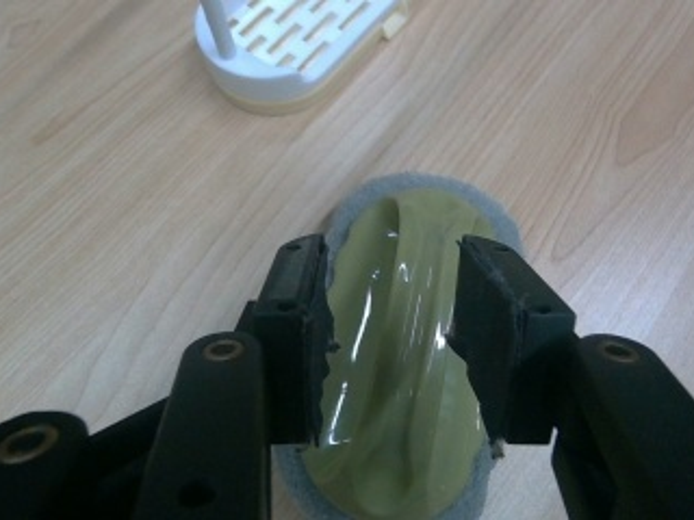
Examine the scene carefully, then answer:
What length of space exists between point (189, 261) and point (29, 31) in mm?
163

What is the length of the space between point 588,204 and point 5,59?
299 mm

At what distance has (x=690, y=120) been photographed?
0.222 metres

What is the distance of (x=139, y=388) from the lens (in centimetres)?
19.0

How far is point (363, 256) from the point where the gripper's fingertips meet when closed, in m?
0.052

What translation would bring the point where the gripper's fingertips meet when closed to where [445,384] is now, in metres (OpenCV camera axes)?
(0.021, 0.038, 0.039)

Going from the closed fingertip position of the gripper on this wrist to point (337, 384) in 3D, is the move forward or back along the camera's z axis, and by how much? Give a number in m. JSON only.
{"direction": "forward", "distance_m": 0.041}

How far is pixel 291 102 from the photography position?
0.724 feet

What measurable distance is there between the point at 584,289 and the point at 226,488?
187 millimetres

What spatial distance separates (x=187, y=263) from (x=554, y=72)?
199mm

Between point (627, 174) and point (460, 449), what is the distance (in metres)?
0.150

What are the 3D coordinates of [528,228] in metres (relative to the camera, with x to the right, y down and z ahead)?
(0.080, -0.014, 0.207)

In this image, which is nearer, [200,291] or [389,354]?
[389,354]

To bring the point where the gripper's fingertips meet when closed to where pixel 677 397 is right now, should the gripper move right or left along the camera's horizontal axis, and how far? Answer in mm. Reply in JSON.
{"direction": "right", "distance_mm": 33}

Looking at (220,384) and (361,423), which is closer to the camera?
(220,384)

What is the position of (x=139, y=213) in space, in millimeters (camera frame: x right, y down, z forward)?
(-95, -21, 215)

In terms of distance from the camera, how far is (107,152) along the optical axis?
0.738 ft

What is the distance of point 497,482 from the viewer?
175mm

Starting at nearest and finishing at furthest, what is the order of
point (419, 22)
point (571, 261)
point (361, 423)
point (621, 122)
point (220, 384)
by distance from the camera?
point (220, 384) → point (361, 423) → point (571, 261) → point (621, 122) → point (419, 22)

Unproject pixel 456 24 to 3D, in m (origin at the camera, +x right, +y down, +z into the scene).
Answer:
(0.057, -0.122, 0.243)

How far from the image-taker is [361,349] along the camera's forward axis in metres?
0.154

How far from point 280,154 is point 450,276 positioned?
10.6 centimetres

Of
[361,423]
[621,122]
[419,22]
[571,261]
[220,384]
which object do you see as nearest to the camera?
[220,384]

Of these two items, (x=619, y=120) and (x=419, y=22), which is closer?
(x=619, y=120)

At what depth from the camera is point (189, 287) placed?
0.666 ft

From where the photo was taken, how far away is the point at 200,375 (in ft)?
0.215

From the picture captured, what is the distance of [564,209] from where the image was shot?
0.209 meters
